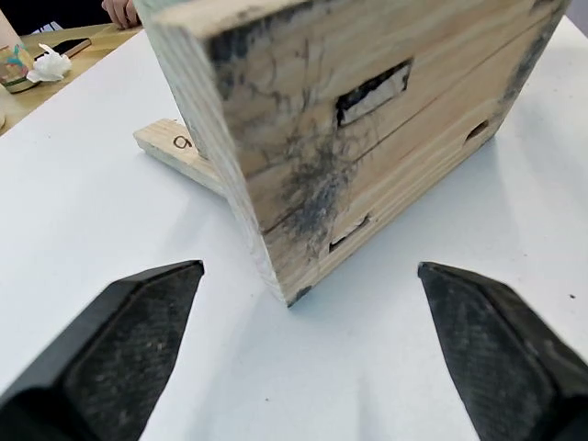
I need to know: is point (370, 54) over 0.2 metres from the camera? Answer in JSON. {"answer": false}
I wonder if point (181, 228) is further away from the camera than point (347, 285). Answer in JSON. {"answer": true}
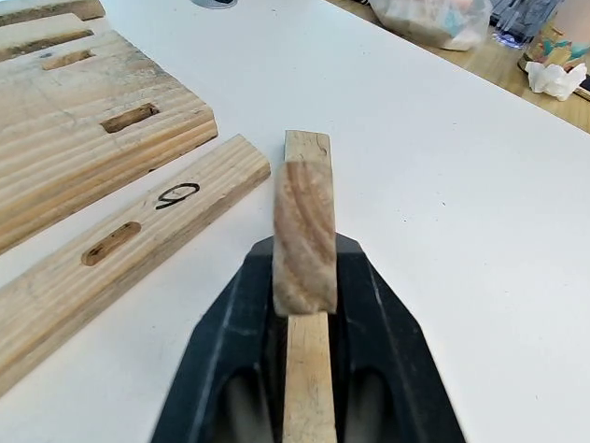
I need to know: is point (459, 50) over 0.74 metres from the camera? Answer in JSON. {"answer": false}
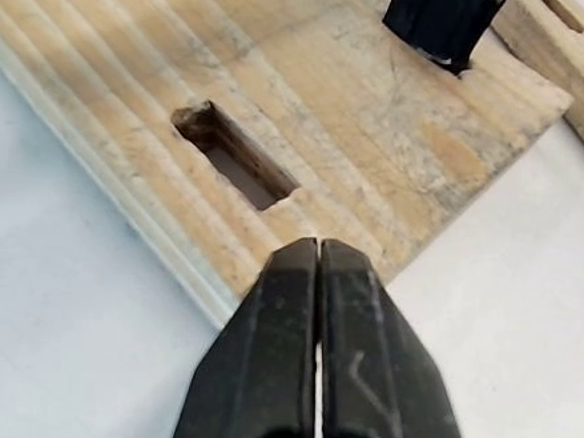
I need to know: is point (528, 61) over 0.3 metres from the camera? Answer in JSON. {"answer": false}
